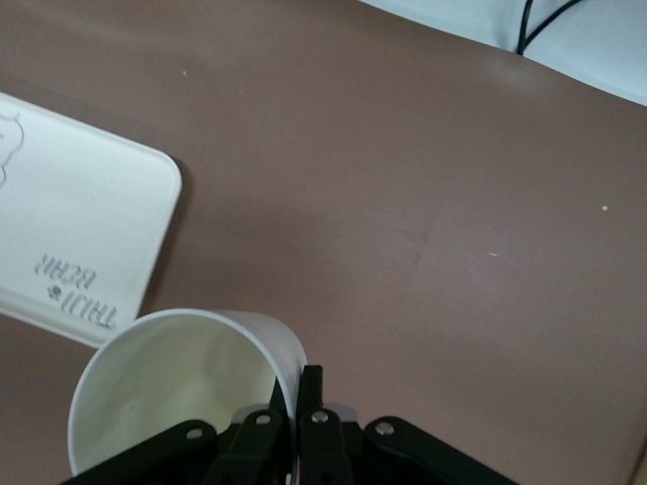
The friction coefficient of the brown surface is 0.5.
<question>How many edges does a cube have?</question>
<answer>A cube has 12 edges.</answer>
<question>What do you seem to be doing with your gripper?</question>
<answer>Holding a cup by its rim</answer>
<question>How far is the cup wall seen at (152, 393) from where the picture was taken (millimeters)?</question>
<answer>The camera is 170 mm from the cup wall seen at (152, 393).</answer>
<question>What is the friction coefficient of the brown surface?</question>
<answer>0.5</answer>
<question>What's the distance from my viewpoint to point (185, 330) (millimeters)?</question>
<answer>About 188 mm from the camera.</answer>
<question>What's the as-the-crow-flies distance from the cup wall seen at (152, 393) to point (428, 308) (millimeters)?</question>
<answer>Around 310 mm, point to point.</answer>
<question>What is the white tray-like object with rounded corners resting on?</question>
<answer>A brown surface</answer>
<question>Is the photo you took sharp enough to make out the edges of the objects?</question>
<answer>Yes, the edges of the objects are clear enough to make out.</answer>
